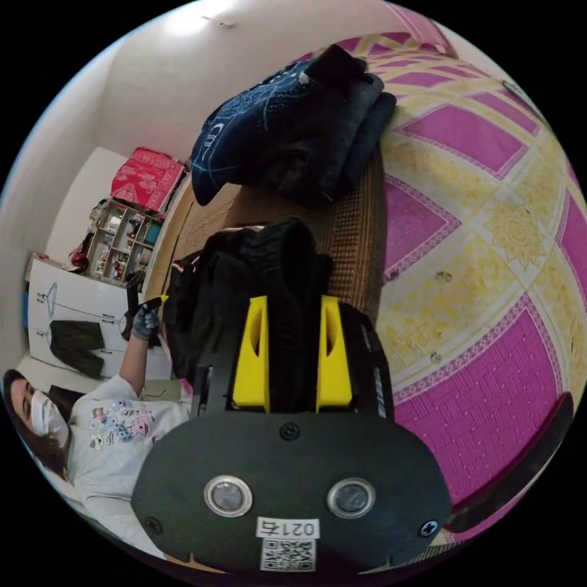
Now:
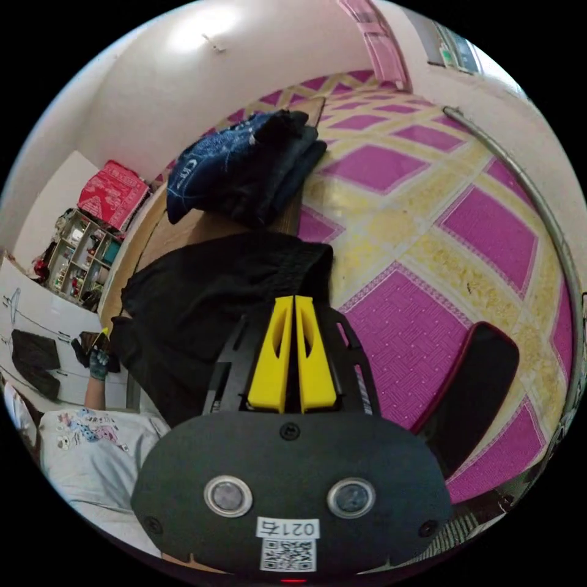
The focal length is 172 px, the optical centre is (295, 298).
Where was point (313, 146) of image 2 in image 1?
[381, 98]
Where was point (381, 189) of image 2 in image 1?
[492, 168]
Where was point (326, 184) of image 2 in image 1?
[415, 147]
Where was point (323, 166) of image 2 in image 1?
[401, 123]
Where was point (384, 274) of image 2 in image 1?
[513, 312]
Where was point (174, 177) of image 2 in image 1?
[198, 149]
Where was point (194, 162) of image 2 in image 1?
[220, 126]
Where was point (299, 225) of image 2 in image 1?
[386, 205]
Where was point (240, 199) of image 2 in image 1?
[295, 163]
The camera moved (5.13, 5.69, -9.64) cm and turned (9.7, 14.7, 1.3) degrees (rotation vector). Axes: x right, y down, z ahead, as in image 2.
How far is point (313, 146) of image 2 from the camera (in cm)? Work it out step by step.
Match in image 1: (381, 98)
Lens distortion: too large to triangulate
Depth by eye ≈ 34.4 cm
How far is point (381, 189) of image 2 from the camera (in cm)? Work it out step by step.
Match in image 1: (492, 168)
Lens distortion: too large to triangulate
Depth by eye ≈ 26.7 cm
